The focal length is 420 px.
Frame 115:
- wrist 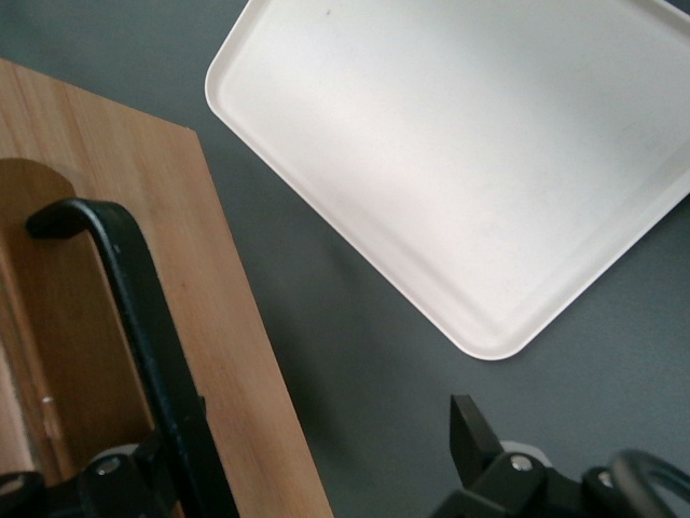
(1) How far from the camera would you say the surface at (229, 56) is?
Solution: Its depth is about 15.9 inches.
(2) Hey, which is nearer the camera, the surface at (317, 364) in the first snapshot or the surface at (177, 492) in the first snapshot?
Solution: The surface at (177, 492) in the first snapshot is nearer the lens.
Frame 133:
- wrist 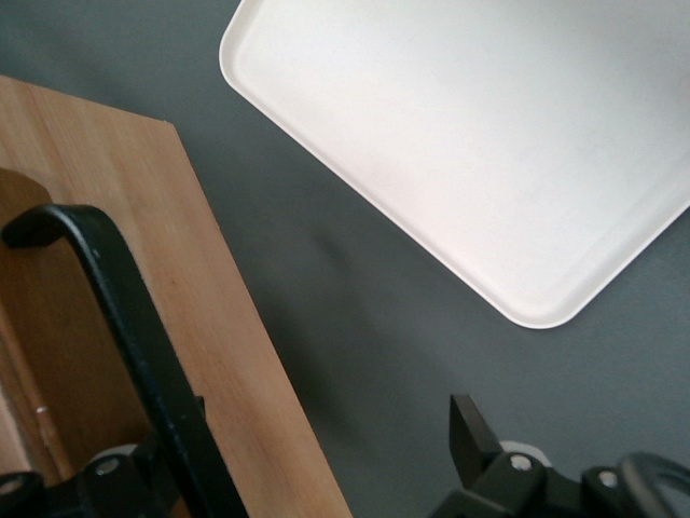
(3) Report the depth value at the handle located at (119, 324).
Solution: 4.1 inches, roughly.
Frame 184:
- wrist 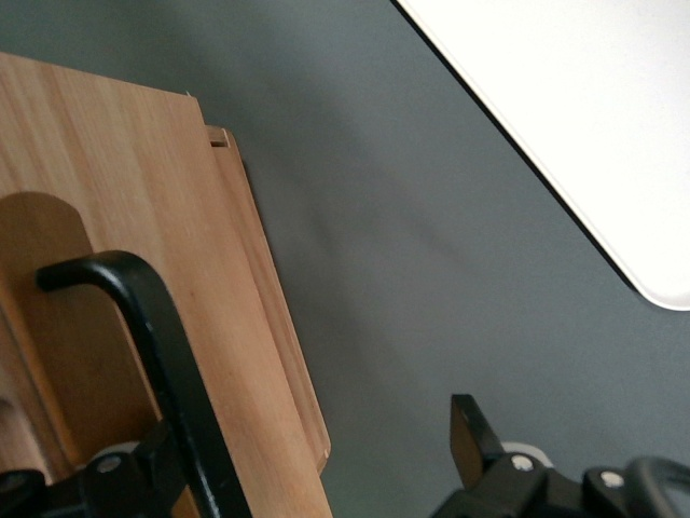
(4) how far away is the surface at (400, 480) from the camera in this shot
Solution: Roughly 17.2 inches from the viewpoint.
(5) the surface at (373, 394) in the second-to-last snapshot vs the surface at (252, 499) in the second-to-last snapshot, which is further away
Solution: The surface at (373, 394) in the second-to-last snapshot, it's more distant.
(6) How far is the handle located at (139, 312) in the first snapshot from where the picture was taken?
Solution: Somewhere near 4.4 inches.
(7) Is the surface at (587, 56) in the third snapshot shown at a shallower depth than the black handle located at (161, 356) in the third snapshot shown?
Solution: no
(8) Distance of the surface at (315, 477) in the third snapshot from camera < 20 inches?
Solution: yes
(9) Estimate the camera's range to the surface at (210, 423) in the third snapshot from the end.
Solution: 6.8 inches, roughly.
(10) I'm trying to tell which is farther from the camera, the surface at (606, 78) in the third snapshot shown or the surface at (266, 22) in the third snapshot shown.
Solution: the surface at (266, 22) in the third snapshot shown
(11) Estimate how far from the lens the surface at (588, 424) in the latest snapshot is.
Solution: The depth is 14.3 inches.
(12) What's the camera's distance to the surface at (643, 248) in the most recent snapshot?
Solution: About 12.4 inches from the camera.
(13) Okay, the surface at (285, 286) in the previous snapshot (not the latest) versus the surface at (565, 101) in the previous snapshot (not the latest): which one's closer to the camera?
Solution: the surface at (565, 101) in the previous snapshot (not the latest)
